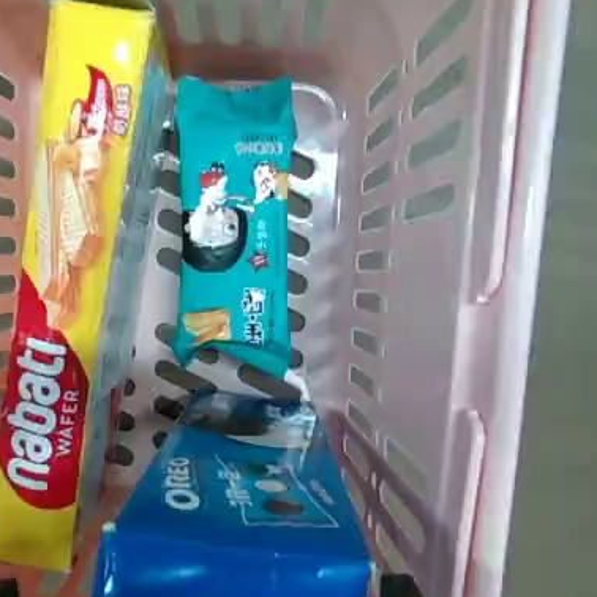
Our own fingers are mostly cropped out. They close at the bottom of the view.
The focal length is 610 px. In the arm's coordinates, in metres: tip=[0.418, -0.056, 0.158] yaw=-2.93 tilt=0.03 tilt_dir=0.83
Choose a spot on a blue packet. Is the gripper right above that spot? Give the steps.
Blue packet: pixel (229, 591)
Going straight down, the gripper lands at: (205, 580)
Gap right in the picture ≈ 0.008 m
Gap up in the picture ≈ 0.008 m
Picture right, in the arm's axes = (cos(yaw), sin(yaw)) = (cos(-2.93), sin(-2.93)) = (-0.978, -0.210)
Picture up, in the arm's axes = (-sin(yaw), cos(yaw)) = (0.210, -0.978)
Move = gap right * picture right + gap up * picture up = 0.008 * (-0.978, -0.210) + 0.008 * (0.210, -0.978) = (-0.006, -0.010) m
Goal = tip + move = (0.418, -0.056) + (-0.006, -0.010) = (0.412, -0.066) m
Distance to move = sqrt((-0.006)^2 + (-0.010)^2) = 0.012 m
Lined up (within 0.02 m)? 0.012 < 0.02, so yes
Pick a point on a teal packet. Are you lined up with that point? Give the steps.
Teal packet: pixel (232, 220)
Going straight down, the gripper lands at: (205, 580)
Gap right in the picture ≈ 0.004 m
Gap up in the picture ≈ 0.101 m
Picture right, in the arm's axes = (cos(yaw), sin(yaw)) = (cos(-2.93), sin(-2.93)) = (-0.978, -0.210)
Picture up, in the arm's axes = (-sin(yaw), cos(yaw)) = (0.210, -0.978)
Move = gap right * picture right + gap up * picture up = 0.004 * (-0.978, -0.210) + 0.101 * (0.210, -0.978) = (0.017, -0.100) m
Goal = tip + move = (0.418, -0.056) + (0.017, -0.100) = (0.435, -0.156) m
Distance to move = sqrt(0.017^2 + (-0.100)^2) = 0.101 m
Lined up (within 0.02 m)? 0.101 >= 0.02, so no
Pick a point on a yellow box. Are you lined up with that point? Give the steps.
Yellow box: pixel (67, 270)
Going straight down, the gripper lands at: (205, 580)
Gap right in the picture ≈ -0.048 m
Gap up in the picture ≈ 0.080 m
Picture right, in the arm's axes = (cos(yaw), sin(yaw)) = (cos(-2.93), sin(-2.93)) = (-0.978, -0.210)
Picture up, in the arm's axes = (-sin(yaw), cos(yaw)) = (0.210, -0.978)
Move = gap right * picture right + gap up * picture up = -0.048 * (-0.978, -0.210) + 0.080 * (0.210, -0.978) = (0.064, -0.068) m
Goal = tip + move = (0.418, -0.056) + (0.064, -0.068) = (0.482, -0.124) m
Distance to move = sqrt(0.064^2 + (-0.068)^2) = 0.093 m
Lined up (within 0.02 m)? 0.093 >= 0.02, so no
